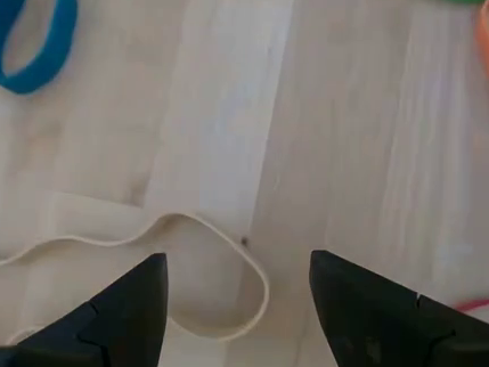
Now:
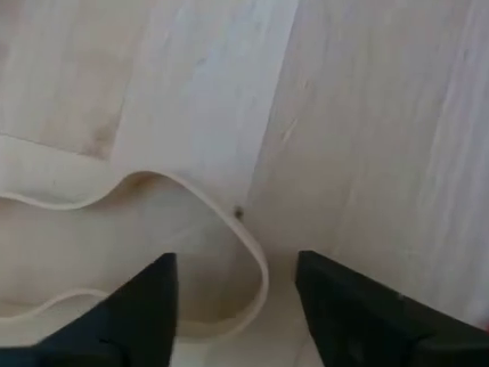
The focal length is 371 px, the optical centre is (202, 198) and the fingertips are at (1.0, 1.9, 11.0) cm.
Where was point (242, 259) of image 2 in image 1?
[249, 277]
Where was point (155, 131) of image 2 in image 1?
[177, 184]
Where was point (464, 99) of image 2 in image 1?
[406, 147]
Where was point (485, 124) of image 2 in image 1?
[423, 164]
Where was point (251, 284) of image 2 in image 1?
[257, 297]
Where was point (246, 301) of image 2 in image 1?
[255, 311]
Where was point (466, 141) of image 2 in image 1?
[411, 177]
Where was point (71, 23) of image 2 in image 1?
[110, 106]
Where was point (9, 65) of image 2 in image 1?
[65, 139]
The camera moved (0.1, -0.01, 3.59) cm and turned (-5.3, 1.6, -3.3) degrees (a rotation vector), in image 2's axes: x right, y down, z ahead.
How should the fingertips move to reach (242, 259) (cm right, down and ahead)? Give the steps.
Match in image 1: (249, 277)
Lens distortion: small
Without the rotation = (249, 277) rotated by (5.3, -1.6, 3.3) degrees = (234, 244)
Shift in y = 244 - 259 = -15 px
Pixels from centre = 244 - 198 = 46 px
Depth = (focal length * move down - pixels from centre * move ahead) / shift = (371 * (-0.01) - 46 * 3.59) / (-15) = (-3.71 - 165.14) / (-15) = -168.85 / (-15) = 11.3 cm
Right of the camera = (x - centre x) * depth / focal length = (242 - 202) * 11.3 / 371 = 1.2 cm
Down from the camera = (y - centre y) * depth / focal length = (259 - 198) * 11.3 / 371 = 1.9 cm
Offset = (right, down, depth) - fingertips = (1.2, 1.9, 11.3) - (1.0, 1.9, 11.0) = (0.2, 0.0, 0.3) cm
If I closed now, would that point be between the fingertips? yes
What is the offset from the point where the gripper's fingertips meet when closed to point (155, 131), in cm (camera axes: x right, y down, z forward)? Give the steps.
Match in image 1: (177, 184)
Lens distortion: small
Without the rotation = (177, 184) rotated by (5.3, -1.6, 3.3) degrees = (168, 148)
Shift in y = 148 - 131 = 17 px
Pixels from centre = 148 - 198 = -50 px
Depth = (focal length * move down - pixels from centre * move ahead) / shift = (371 * (-0.01) - (-50) * 3.59) / 17 = (-3.71 - (-179.5)) / 17 = 175.79 / 17 = 10.3 cm
Right of the camera = (x - centre x) * depth / focal length = (155 - 202) * 10.3 / 371 = -1.3 cm
Down from the camera = (y - centre y) * depth / focal length = (131 - 198) * 10.3 / 371 = -1.9 cm
Offset = (right, down, depth) - fingertips = (-1.3, -1.9, 10.3) - (1.0, 1.9, 11.0) = (-2.3, -3.8, -0.7) cm
If I closed now, would that point be between the fingertips? no
